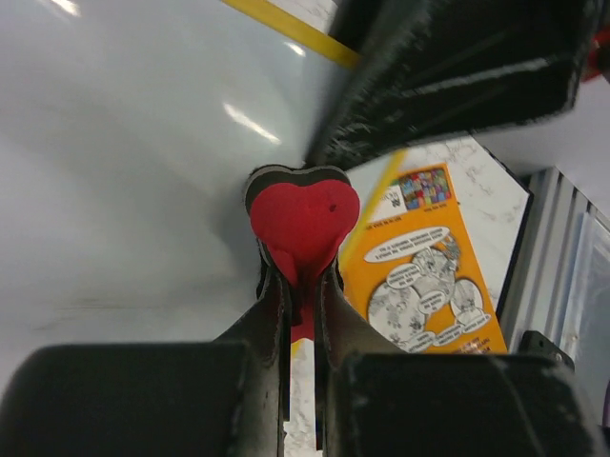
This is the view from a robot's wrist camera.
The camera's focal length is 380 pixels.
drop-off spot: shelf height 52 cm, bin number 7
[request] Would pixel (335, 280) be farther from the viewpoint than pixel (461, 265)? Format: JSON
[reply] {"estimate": false}
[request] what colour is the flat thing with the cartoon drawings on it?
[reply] orange
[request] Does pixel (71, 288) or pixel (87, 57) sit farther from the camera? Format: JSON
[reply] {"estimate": "pixel (71, 288)"}
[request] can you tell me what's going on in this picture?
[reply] a dark gripper is holding a small red heart-shaped object above a pale surface, with an orange cartoon-covered item and some black and yellow things nearby.
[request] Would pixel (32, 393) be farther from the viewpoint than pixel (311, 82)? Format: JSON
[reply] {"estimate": false}
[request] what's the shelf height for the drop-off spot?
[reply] 52 cm
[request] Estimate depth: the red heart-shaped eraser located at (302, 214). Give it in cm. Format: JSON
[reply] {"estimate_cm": 11.8}
